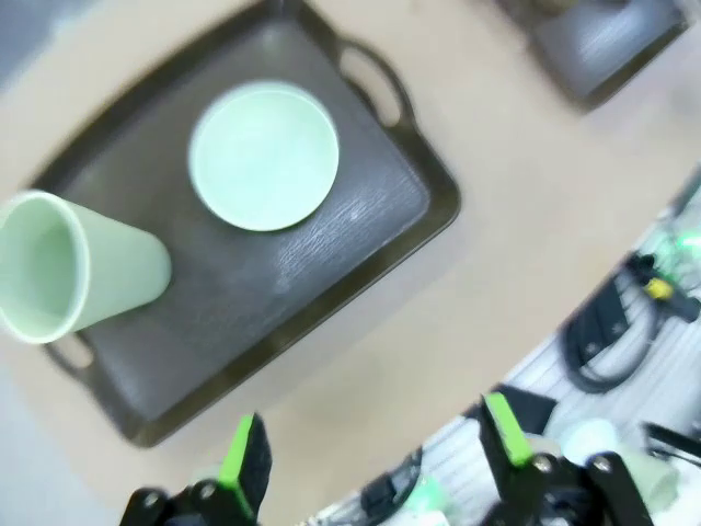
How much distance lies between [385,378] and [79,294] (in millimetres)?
269

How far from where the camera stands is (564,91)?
37.0 cm

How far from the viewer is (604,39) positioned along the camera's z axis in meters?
0.370

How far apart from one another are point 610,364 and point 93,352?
2.326ft

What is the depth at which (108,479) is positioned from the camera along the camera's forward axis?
13.10 inches

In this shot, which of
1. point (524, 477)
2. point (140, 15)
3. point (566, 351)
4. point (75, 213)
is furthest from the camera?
point (566, 351)

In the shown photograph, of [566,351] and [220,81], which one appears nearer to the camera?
[220,81]

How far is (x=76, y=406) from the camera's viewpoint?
33.0 cm

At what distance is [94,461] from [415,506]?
0.422m

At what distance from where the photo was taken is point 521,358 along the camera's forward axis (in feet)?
1.219

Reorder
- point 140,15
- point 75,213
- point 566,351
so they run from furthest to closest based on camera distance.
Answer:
point 566,351
point 140,15
point 75,213

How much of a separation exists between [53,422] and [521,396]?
599mm

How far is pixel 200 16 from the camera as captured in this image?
0.337 meters

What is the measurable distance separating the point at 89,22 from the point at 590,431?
2.836 ft

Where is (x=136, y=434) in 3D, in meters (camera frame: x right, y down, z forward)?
(-0.205, 0.158, 0.319)

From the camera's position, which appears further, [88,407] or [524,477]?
[88,407]

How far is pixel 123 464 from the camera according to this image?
335 millimetres

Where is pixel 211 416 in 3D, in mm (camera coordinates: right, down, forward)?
(-132, 140, 345)

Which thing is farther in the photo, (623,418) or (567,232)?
(623,418)

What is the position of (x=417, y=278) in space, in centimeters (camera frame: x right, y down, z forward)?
(6.2, 0.9, 36.1)

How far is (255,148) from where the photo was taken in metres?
0.307

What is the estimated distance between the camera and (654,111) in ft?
1.254

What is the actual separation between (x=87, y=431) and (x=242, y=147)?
1.091 feet
